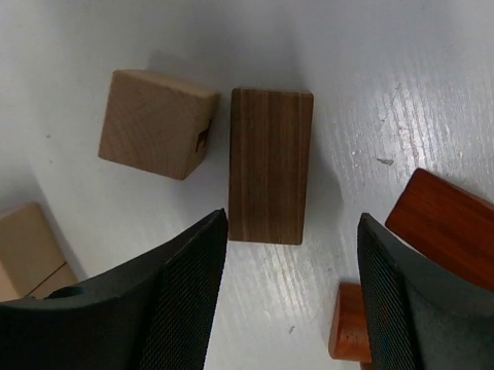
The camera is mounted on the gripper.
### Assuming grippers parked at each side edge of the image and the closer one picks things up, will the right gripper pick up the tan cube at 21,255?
No

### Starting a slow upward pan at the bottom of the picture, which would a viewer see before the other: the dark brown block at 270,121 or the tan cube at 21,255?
The tan cube

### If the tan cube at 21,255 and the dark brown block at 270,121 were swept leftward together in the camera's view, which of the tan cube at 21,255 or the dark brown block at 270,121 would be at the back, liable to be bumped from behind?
The dark brown block

